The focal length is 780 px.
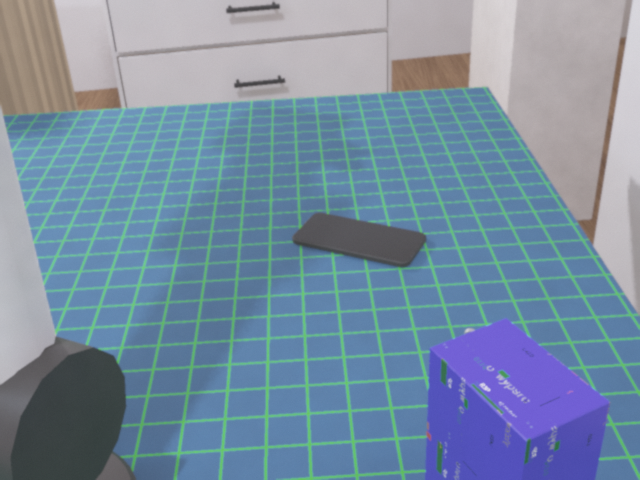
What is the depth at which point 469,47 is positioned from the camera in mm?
3691

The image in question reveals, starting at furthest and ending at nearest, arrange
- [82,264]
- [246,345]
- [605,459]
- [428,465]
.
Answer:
[82,264] → [246,345] → [605,459] → [428,465]

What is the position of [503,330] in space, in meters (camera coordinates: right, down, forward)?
(0.119, 0.058, 0.502)

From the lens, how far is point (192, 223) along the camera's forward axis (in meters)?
0.99

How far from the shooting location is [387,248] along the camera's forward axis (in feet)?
2.97

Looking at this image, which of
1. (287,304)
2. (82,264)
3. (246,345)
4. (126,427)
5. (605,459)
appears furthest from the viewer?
(82,264)

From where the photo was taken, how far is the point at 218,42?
1.72m

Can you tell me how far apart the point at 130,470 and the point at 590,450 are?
342 millimetres

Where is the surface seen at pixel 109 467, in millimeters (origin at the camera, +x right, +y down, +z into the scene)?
(-163, 176, 600)

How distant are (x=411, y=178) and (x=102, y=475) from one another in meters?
0.62

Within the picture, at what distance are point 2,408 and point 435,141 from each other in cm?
84.1

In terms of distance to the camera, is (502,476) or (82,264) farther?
(82,264)

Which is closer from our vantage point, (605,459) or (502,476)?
(502,476)

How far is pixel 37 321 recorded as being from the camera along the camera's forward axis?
47.3 centimetres

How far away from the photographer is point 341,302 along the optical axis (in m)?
0.83

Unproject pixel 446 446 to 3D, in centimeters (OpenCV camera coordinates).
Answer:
(8.3, 13.5, 50.9)

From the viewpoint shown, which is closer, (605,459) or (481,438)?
(481,438)

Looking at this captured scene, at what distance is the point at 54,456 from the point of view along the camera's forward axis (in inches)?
18.99

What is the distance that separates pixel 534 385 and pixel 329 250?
0.48 m

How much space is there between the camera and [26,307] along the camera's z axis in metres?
0.46

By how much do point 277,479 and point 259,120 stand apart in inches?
29.88

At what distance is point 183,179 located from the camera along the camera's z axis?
3.615ft

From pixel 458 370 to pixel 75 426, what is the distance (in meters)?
0.24
